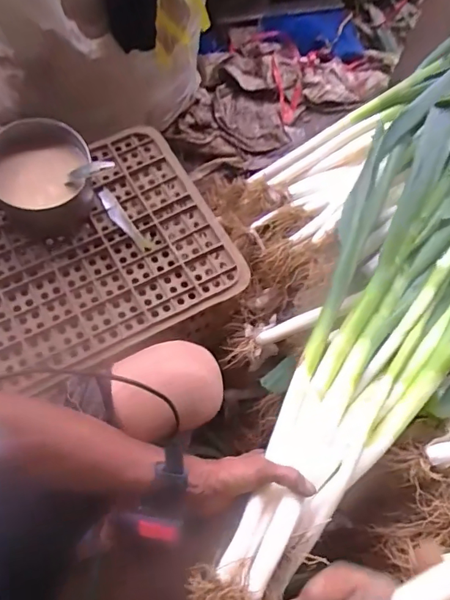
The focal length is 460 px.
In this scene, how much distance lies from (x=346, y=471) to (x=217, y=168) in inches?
30.49

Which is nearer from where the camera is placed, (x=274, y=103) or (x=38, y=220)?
(x=38, y=220)

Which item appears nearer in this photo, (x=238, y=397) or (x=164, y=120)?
(x=238, y=397)

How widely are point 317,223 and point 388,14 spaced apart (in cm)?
85.2

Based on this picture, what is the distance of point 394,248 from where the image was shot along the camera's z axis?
2.063 feet

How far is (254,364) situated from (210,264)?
0.173 meters

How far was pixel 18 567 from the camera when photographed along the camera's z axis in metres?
0.441

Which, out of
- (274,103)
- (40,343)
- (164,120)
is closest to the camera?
(40,343)

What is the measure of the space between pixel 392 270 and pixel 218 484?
35.5cm

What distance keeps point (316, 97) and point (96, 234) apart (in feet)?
2.493

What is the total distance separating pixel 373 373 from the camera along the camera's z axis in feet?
1.863

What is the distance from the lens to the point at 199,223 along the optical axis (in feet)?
2.429

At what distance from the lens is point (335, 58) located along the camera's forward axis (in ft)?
4.033

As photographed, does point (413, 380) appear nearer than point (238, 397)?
Yes

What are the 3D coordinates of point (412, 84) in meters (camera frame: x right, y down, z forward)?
(0.324, -0.374, 0.874)

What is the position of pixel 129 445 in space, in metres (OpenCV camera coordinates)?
(-0.097, 0.148, 0.451)

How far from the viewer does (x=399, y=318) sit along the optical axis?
0.598 meters

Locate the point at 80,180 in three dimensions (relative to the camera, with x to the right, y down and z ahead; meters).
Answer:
(-0.200, -0.163, 0.634)

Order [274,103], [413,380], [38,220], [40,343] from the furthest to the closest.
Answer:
[274,103] > [38,220] > [40,343] > [413,380]

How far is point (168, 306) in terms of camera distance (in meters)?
0.675

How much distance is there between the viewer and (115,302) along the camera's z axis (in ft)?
2.193

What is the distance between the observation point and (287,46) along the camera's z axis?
1.223m

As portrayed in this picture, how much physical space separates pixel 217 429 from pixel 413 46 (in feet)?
3.005
